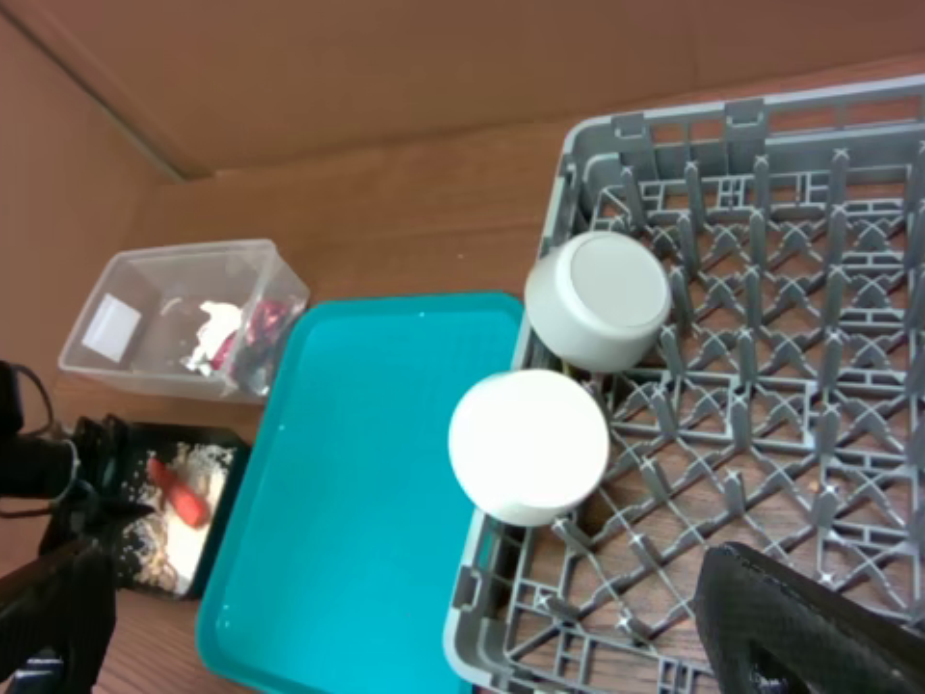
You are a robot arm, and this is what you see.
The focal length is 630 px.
Query: How distant is the dishwasher rack located at (819, 423) from the gripper fingertips (cm)? Format: JSON
Result: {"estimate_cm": 42.3}
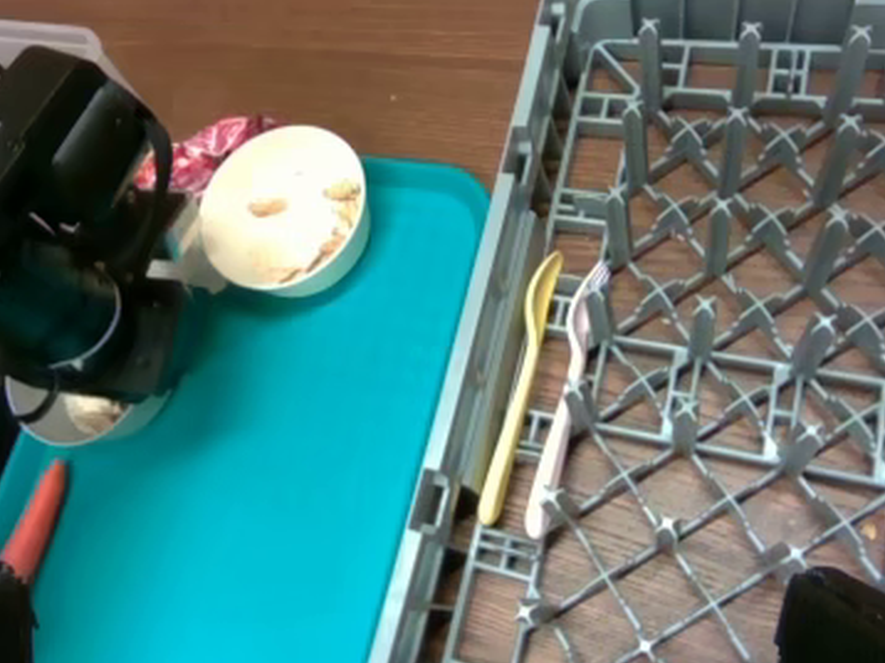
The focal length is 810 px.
Query: How distant is the grey rack located at (747, 85) from the gripper fingertips (cm)? Format: JSON
Result: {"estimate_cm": 45.0}
